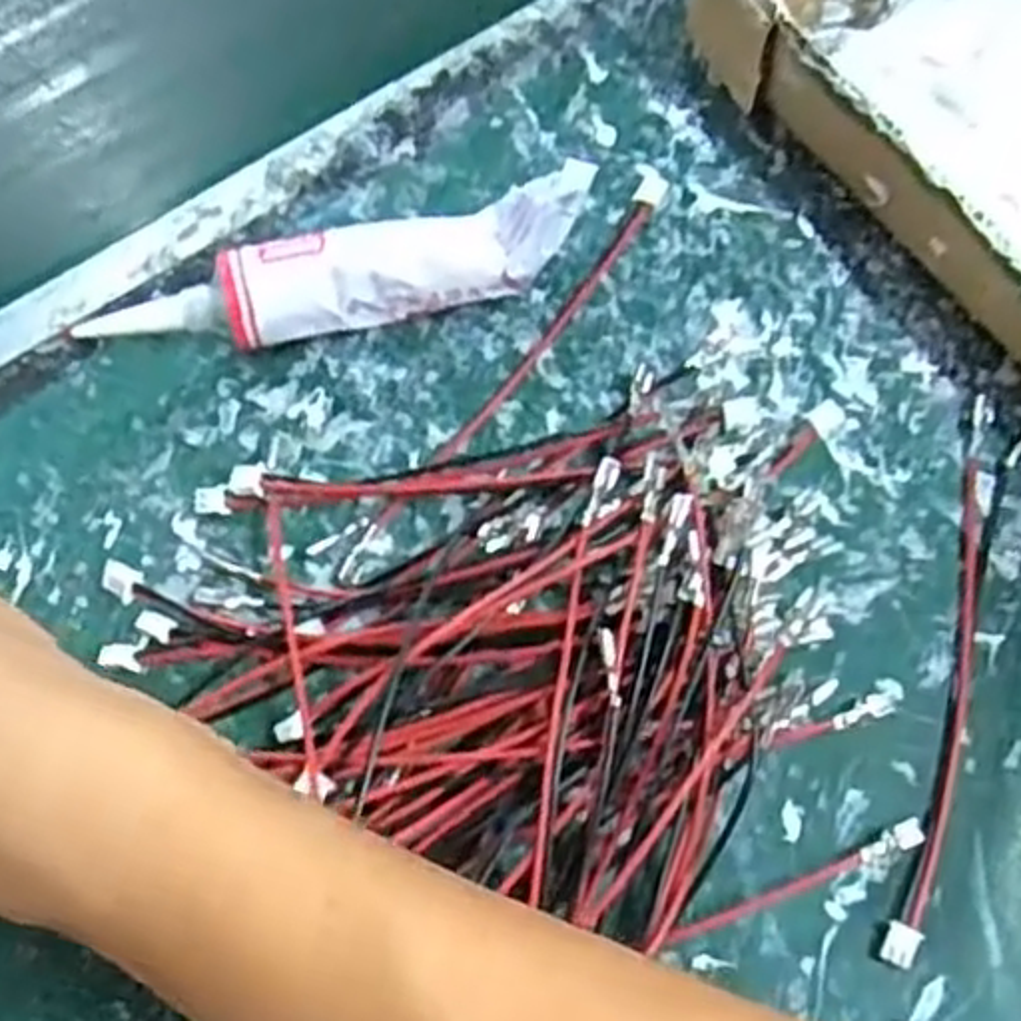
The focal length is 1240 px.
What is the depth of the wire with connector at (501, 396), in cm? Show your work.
Endpoints: (665, 178), (348, 574)
True size ≈ 13.0 cm
Size in pixels = √((665 - 348)² + (574 - 178)²) = 507 px
Distance = focal length · true size / size in pixels = 1240 · 13.0 / 507 = 31.8 cm
